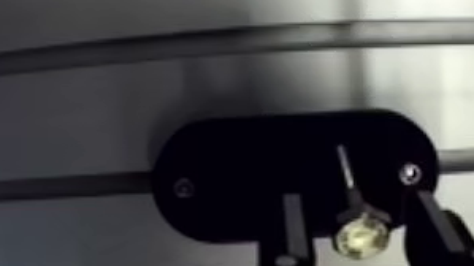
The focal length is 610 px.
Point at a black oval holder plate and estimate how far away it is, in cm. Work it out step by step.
Position in the image: (235, 162)
Opposite edges: (152, 185), (439, 167)
Size in the image = √((439 − 152)² + (185 − 167)²) = 288 px
True size ≈ 10.4 cm
Depth = focal length × true size ÷ size in the image = 610 × 10.4 ÷ 288 = 22.0 cm
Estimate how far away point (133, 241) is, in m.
0.233
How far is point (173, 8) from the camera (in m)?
0.207
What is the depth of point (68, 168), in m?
0.223
